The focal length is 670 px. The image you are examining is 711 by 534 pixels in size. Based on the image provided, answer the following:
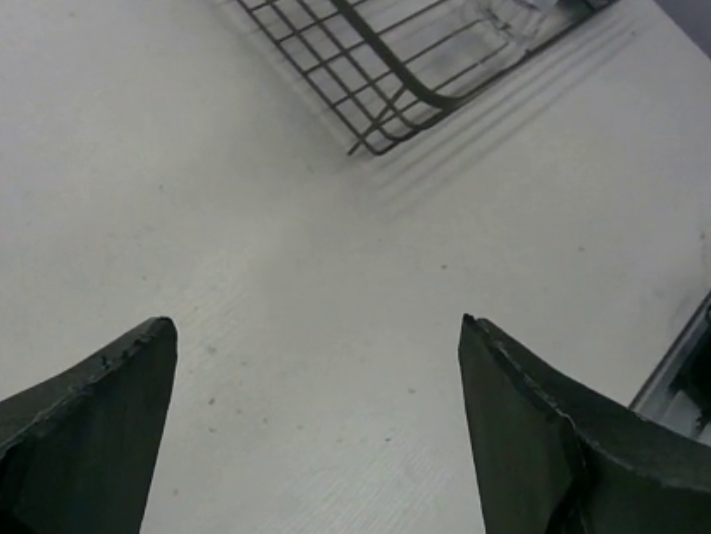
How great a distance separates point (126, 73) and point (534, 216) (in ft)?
1.014

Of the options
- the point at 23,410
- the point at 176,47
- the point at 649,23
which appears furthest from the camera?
the point at 649,23

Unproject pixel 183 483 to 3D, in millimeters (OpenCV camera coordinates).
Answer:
(-90, 112, 350)

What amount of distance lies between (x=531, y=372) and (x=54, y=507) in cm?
7.3

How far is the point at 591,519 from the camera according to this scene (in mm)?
77

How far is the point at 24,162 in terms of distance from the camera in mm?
383

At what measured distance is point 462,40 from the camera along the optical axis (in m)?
0.553

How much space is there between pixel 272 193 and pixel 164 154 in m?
0.072

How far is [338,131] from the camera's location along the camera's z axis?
47.4 cm

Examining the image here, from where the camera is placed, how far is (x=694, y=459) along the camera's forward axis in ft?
0.237

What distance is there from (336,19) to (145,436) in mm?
444

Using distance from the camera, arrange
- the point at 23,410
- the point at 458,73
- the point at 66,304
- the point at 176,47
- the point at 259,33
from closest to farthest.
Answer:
1. the point at 23,410
2. the point at 66,304
3. the point at 176,47
4. the point at 259,33
5. the point at 458,73

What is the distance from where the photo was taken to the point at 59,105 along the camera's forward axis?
0.403 meters

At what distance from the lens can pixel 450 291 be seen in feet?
1.500

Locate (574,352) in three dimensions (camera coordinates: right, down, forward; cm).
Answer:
(15.4, 6.0, 47.7)

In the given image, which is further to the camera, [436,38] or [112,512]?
[436,38]

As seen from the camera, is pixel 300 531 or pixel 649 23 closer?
pixel 300 531

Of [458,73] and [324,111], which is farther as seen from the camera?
[458,73]

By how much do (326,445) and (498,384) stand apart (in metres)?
0.284

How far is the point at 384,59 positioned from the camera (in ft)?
1.209

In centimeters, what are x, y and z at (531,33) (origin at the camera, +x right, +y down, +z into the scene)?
(13.4, -17.8, 50.6)

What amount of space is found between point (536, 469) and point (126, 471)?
0.070 m

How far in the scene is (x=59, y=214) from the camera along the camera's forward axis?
379 millimetres
